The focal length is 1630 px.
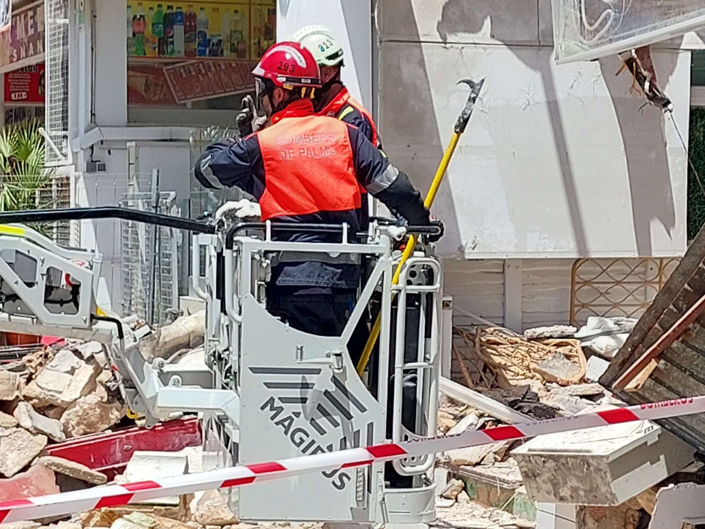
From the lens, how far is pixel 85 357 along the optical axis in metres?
10.7

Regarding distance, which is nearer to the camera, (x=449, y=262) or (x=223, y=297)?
(x=223, y=297)

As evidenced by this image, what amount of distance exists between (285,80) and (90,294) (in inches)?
54.3

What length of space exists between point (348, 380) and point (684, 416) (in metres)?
1.41

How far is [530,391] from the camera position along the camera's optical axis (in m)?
10.6

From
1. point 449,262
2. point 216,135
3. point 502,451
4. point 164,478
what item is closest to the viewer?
point 164,478

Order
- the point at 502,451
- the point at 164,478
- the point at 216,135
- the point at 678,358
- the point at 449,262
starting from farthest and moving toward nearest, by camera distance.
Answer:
the point at 216,135 > the point at 449,262 > the point at 502,451 > the point at 164,478 > the point at 678,358

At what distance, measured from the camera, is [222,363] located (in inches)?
290

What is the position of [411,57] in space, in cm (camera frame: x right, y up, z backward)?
(38, 131, -1031)

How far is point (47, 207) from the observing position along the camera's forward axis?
17151mm

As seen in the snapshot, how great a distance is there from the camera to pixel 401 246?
23.1ft

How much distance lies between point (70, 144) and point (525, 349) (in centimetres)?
633

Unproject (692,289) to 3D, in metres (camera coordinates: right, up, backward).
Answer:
(1.30, -0.10, -6.28)

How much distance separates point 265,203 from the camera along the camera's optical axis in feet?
22.8

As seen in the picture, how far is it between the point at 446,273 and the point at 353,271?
4360 mm

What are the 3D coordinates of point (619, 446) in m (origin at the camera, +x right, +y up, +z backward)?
(1.08, -0.73, -6.63)

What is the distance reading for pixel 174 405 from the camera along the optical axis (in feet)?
24.1

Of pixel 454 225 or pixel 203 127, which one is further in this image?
pixel 203 127

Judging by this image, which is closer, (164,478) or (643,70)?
(164,478)

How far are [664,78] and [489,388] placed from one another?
7.94 feet

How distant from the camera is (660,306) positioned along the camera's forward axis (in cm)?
648

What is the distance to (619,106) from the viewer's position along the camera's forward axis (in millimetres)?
11003

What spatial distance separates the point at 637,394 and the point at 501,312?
468 cm
